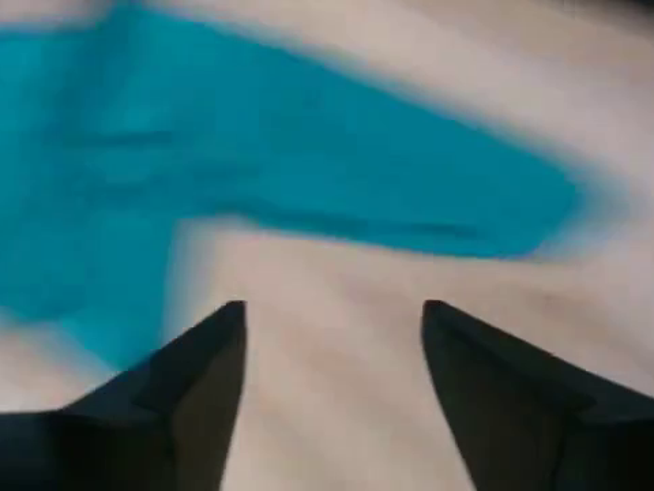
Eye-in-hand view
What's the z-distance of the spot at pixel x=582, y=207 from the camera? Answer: 242 millimetres
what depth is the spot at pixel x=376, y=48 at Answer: 300 millimetres
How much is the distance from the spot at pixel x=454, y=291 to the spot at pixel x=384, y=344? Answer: 54 millimetres
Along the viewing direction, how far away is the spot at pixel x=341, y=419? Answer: 282 millimetres
